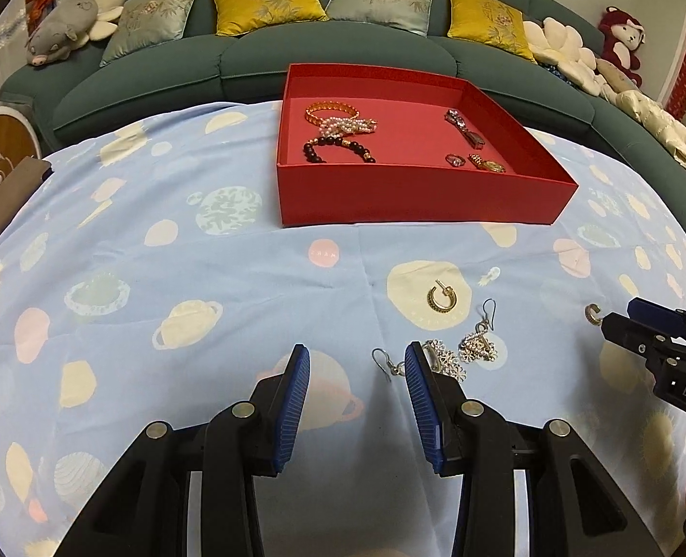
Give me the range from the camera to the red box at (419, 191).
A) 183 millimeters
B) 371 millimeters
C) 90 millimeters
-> A)
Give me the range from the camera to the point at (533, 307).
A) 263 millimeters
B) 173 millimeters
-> B)
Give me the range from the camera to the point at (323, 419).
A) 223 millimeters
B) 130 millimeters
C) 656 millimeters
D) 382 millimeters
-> B)
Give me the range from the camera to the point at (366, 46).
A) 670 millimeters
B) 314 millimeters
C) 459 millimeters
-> A)
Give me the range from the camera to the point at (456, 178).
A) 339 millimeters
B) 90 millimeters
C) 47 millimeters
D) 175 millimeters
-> D)
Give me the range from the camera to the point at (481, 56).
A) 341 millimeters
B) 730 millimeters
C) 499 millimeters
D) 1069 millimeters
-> B)
